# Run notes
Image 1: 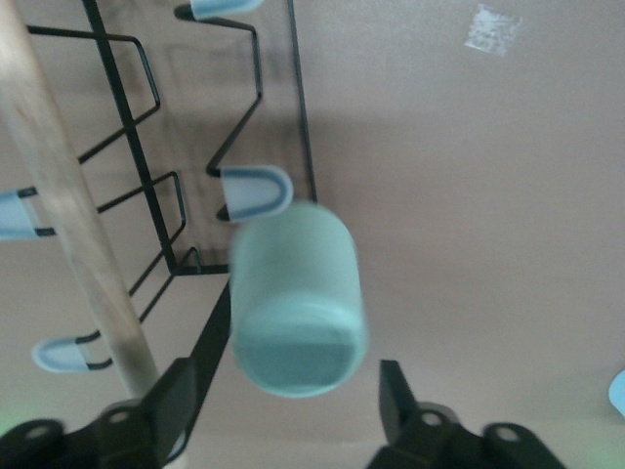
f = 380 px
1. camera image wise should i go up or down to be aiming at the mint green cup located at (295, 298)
Up.
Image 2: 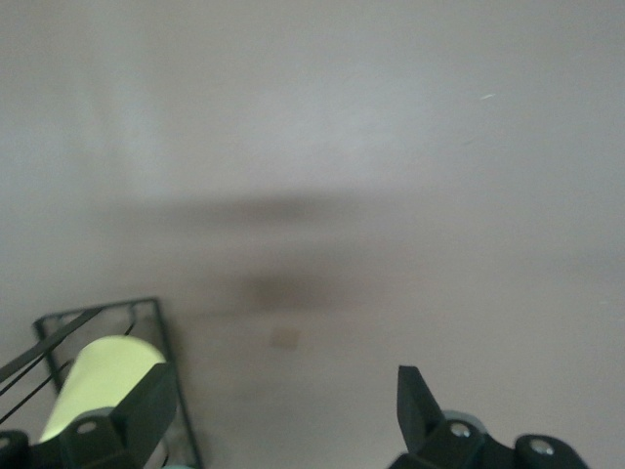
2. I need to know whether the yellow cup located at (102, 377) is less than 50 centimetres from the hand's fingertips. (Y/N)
Y.
